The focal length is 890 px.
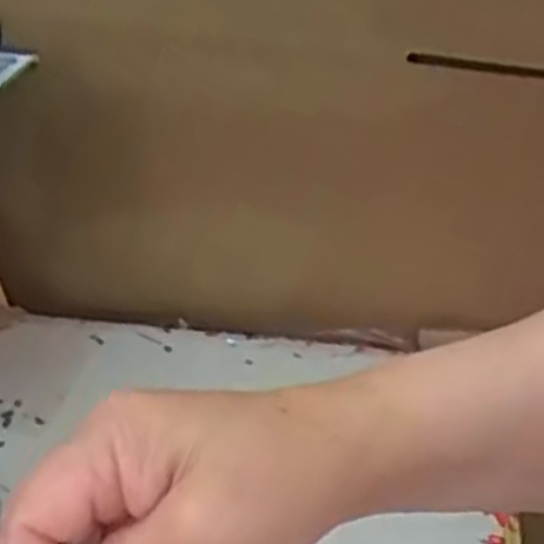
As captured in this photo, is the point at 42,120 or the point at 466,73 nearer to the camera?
the point at 466,73

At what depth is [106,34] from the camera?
1.860 ft

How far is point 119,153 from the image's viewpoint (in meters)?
0.640

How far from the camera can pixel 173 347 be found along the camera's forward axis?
2.045 ft

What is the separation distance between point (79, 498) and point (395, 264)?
0.418m

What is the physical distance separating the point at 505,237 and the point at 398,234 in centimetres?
6.9

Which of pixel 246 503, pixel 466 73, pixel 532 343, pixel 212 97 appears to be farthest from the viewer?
pixel 212 97

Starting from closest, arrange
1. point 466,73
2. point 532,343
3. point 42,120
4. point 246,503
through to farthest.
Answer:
point 246,503, point 532,343, point 466,73, point 42,120

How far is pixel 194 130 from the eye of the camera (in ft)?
1.978

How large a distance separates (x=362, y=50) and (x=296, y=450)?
0.343 metres

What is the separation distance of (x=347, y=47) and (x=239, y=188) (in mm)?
135

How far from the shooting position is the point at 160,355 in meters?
0.619

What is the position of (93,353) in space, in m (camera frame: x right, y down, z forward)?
(-0.125, 0.057, 0.620)

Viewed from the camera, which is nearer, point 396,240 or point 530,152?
point 530,152

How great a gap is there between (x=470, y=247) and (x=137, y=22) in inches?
10.21

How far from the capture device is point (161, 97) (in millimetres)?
591

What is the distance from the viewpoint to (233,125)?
1.920 ft

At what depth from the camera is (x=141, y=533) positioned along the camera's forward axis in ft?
0.780

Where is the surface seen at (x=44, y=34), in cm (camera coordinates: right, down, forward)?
(-14.7, -15.3, 58.2)

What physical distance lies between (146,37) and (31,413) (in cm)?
24.8

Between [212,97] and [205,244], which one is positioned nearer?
[212,97]

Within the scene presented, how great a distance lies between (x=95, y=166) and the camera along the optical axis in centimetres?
65.3

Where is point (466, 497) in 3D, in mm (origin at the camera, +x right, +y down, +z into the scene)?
(69, 79, 312)
